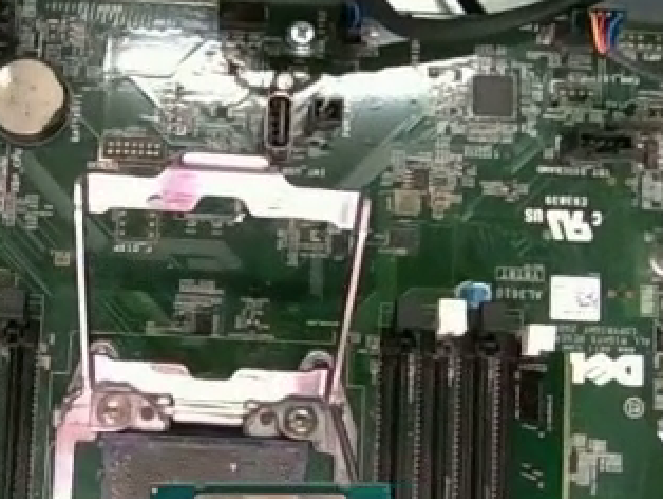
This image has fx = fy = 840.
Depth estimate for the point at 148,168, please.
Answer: 0.215 meters
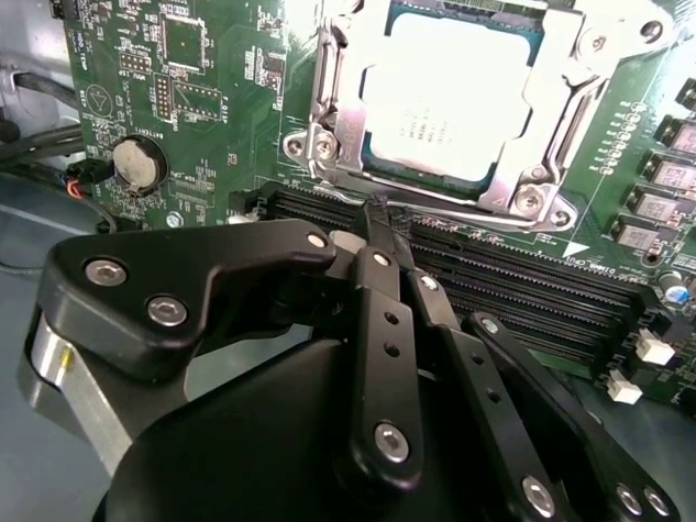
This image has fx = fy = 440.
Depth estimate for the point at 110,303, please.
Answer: 0.066 meters
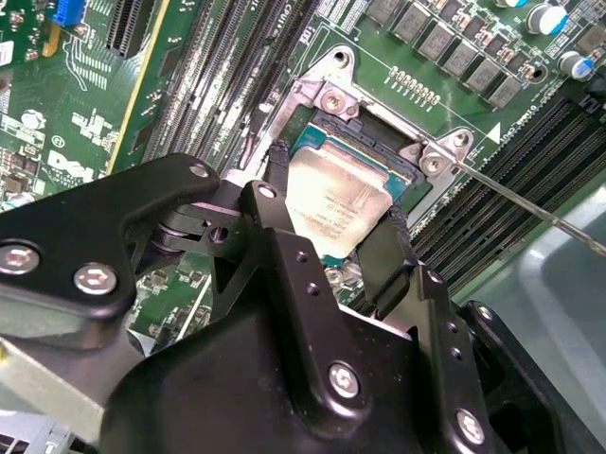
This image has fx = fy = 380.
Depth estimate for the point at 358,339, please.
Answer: 0.082 meters
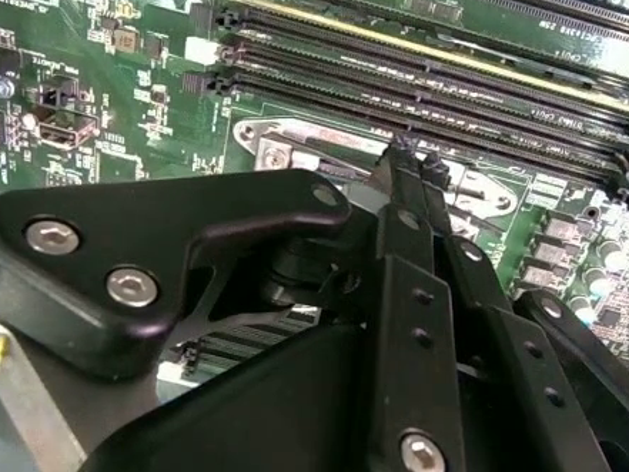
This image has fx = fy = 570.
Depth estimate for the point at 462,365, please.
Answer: 0.093 meters
